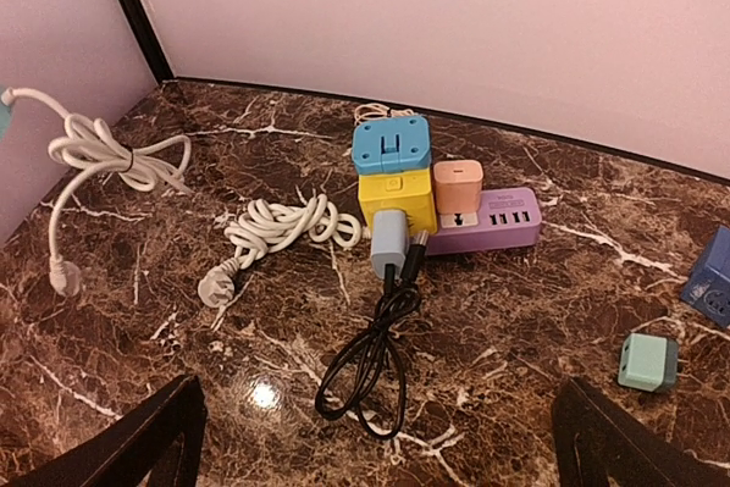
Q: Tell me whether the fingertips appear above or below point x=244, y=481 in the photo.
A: Above
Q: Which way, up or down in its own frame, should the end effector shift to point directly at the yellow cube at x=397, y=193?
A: Down
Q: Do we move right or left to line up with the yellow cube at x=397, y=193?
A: Right
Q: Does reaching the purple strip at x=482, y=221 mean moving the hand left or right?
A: Right
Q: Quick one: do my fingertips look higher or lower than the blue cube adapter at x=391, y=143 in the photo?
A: Lower
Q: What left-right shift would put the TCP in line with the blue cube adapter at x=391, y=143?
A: 8 mm right
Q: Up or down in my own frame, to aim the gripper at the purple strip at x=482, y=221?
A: Down
